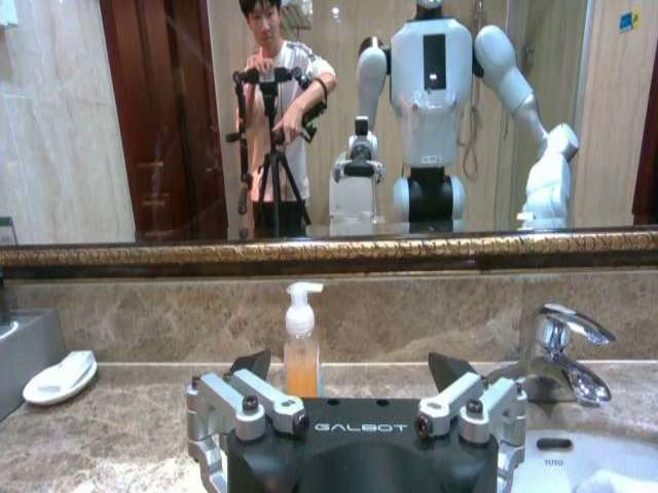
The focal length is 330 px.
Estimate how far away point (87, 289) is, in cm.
61.2
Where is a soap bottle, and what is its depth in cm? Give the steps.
Pixel: (301, 344)
Edges: (286, 338), (316, 339)
Span in pixels = √((316 − 286)² + (339 − 338)²) = 30 px
Physical span ≈ 4.3 cm
Distance from the camera = focal length × physical span ÷ span in pixels = 330 × 4.3 ÷ 30 = 47.3 cm
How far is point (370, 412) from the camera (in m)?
0.13
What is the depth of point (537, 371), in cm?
47.6
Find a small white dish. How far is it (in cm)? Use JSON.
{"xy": [60, 376], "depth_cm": 56.5}
